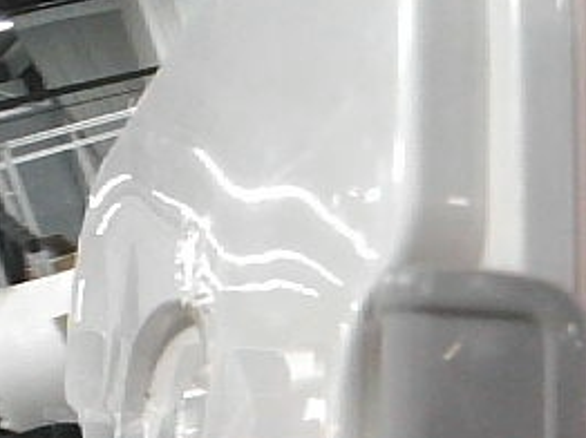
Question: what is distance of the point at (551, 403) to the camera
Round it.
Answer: around 0.10m

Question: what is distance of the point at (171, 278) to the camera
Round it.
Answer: around 0.21m

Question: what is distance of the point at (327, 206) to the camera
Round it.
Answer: around 0.15m

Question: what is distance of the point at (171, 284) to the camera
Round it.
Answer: around 0.21m

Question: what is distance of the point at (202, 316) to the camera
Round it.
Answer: around 0.19m

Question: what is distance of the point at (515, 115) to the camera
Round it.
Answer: around 0.12m

